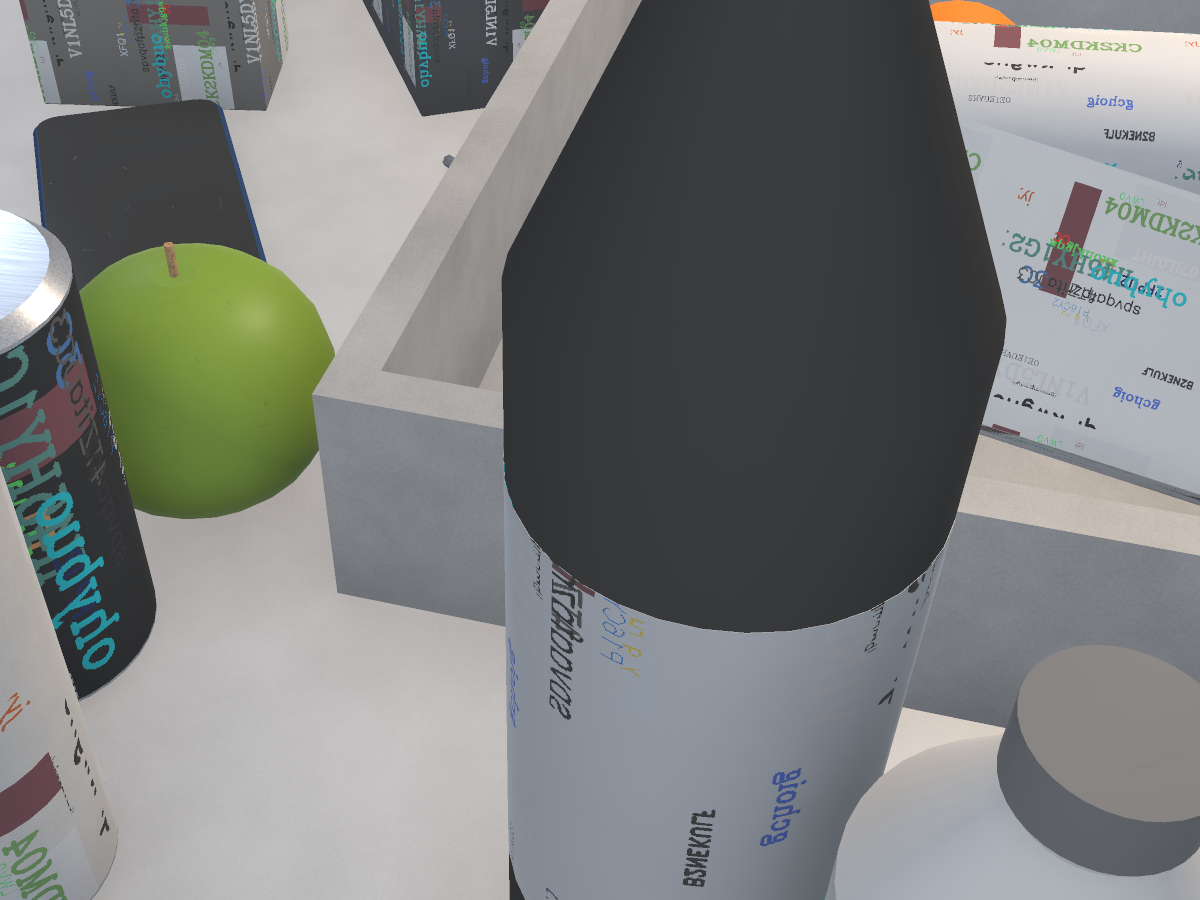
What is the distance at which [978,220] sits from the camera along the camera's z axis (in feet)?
0.658

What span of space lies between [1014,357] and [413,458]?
161 millimetres

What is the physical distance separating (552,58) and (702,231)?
34.5cm

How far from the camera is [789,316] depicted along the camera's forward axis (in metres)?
0.184

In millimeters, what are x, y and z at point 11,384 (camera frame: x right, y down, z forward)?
(-129, -14, 314)

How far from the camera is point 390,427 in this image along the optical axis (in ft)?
1.208

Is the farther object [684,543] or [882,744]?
[882,744]

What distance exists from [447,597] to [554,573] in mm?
188

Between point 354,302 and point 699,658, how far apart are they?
1.090 ft

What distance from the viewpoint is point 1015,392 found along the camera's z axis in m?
0.382

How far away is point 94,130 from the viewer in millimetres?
589

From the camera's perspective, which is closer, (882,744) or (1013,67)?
(882,744)

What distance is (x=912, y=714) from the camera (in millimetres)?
391

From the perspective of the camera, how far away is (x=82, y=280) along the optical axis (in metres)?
0.512

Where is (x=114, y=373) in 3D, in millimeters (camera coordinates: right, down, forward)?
(-131, -21, 387)

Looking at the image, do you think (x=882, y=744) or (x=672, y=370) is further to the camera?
(x=882, y=744)

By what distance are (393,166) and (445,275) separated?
190mm

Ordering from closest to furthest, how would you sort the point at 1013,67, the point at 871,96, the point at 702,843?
the point at 871,96, the point at 702,843, the point at 1013,67

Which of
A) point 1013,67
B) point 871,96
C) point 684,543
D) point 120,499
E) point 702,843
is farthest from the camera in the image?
point 1013,67

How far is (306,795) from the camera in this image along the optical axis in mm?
365

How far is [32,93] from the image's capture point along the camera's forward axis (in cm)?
62.7

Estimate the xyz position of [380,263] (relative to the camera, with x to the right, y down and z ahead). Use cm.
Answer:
(-8.3, -7.0, 54.1)

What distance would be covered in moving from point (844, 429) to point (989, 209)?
21.1cm
